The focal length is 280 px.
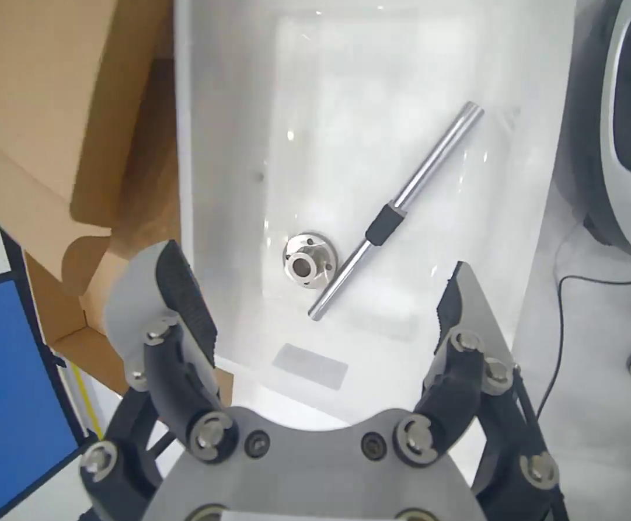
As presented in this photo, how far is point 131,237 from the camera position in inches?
10.01

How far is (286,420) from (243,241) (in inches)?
10.26

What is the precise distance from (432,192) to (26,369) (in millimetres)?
2507

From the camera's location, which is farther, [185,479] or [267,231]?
[267,231]

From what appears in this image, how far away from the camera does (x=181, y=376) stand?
74mm

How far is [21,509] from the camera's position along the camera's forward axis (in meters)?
1.529

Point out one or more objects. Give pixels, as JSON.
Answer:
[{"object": "clear bin", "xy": [341, 87]}]

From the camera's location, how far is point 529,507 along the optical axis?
0.195ft

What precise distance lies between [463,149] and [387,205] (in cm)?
6.8

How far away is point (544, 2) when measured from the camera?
6.37 inches

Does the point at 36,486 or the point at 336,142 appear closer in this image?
the point at 336,142

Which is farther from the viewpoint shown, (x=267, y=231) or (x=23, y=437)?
(x=23, y=437)

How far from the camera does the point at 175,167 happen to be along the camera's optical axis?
0.232 m

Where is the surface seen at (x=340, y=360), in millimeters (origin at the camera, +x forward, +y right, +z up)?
(308, 27, -108)

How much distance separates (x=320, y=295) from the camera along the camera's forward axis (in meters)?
0.285

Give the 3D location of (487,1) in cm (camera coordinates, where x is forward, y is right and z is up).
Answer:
(17.0, 11.4, 17.0)

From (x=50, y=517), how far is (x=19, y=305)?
1546 mm

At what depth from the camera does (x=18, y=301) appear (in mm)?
1561
